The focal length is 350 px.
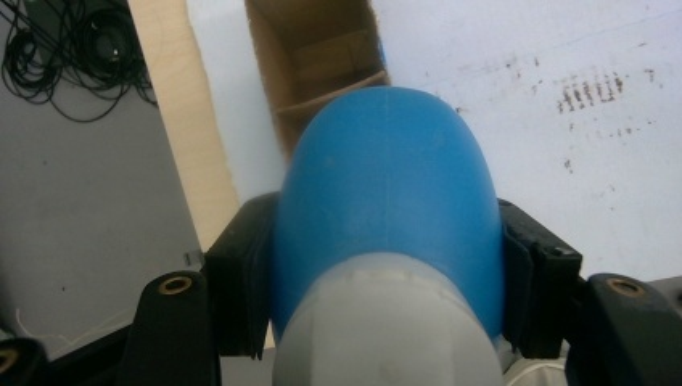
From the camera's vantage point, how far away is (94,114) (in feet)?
3.972

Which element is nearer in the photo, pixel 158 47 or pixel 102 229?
pixel 158 47

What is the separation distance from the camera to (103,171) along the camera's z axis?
122.9cm

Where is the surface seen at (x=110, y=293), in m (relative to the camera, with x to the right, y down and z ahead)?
(-0.851, 0.368, 1.275)

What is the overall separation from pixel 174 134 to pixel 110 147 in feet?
3.022

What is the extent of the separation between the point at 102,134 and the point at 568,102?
1374 millimetres

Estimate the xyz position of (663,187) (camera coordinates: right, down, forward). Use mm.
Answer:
(377, -7, 405)

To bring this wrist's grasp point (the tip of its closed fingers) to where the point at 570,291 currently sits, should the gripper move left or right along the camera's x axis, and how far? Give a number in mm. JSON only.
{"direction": "right", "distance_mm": 39}

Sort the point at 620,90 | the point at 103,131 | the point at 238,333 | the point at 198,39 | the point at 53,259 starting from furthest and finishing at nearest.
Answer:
the point at 53,259 > the point at 103,131 > the point at 198,39 > the point at 620,90 > the point at 238,333

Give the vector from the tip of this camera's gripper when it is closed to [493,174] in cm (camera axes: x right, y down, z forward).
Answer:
(17.7, -3.1, 31.5)

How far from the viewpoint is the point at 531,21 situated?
1.324 ft

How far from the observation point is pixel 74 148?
123.6cm

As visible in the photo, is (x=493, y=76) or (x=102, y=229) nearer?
(x=493, y=76)

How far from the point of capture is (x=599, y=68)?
1.312ft

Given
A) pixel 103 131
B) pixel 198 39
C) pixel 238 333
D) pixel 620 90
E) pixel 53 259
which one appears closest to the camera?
pixel 238 333

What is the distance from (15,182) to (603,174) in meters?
1.750

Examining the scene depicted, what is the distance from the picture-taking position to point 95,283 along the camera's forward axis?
4.196 feet

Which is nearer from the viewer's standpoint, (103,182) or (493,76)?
(493,76)

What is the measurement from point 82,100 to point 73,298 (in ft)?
2.403

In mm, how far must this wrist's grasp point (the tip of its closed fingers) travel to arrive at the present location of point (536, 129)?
386

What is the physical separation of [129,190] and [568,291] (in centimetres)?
139.7

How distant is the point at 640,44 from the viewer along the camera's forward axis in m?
0.392

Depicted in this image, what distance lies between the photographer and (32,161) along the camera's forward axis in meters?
1.263

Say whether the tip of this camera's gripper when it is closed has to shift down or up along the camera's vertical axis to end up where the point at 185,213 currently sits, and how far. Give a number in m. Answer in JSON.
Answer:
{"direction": "down", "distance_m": 0.060}

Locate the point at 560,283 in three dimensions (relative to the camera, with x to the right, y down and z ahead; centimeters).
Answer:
(4.6, 1.9, 7.2)

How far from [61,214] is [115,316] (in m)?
0.420

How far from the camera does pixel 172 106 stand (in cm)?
49.3
